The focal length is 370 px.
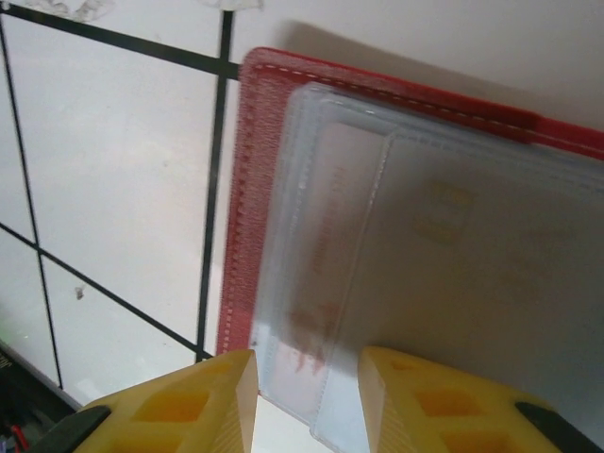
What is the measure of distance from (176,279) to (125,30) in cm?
7.9

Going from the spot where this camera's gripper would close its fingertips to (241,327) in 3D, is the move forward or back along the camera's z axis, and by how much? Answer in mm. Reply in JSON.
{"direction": "forward", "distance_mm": 20}

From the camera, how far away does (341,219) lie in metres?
0.08

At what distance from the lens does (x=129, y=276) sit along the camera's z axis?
0.14 metres

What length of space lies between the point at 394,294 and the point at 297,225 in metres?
0.03

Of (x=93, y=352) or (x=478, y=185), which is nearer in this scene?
(x=478, y=185)

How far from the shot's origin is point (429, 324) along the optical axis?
79 millimetres

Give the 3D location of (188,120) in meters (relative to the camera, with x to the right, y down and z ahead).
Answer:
(-0.032, -0.031, 0.105)

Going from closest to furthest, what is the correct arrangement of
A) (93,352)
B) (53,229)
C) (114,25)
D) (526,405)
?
1. (526,405)
2. (114,25)
3. (53,229)
4. (93,352)

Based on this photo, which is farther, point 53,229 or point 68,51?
point 53,229

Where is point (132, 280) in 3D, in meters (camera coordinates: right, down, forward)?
(-0.066, 0.020, 0.145)

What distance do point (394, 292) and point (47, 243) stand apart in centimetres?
16.2

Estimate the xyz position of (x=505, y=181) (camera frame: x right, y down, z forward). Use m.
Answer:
(0.035, -0.008, 0.064)

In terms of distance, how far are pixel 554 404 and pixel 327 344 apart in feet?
0.16

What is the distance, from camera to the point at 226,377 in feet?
0.24

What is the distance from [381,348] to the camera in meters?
0.09

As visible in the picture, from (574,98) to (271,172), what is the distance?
0.06m

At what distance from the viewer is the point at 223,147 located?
0.335ft

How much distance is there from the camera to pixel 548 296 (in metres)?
0.07

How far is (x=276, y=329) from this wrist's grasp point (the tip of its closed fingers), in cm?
1.6

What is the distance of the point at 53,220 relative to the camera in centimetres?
15.9

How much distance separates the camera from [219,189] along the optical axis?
10.8 cm

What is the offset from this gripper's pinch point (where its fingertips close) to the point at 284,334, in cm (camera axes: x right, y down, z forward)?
(-0.7, -0.6, 1.0)

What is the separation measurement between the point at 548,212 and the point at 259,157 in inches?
2.39

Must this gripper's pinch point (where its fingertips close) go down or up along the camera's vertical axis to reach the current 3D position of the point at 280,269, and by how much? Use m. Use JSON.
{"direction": "up", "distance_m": 0.024}

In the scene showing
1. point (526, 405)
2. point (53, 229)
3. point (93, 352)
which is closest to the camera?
point (526, 405)

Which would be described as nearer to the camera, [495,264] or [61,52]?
[495,264]
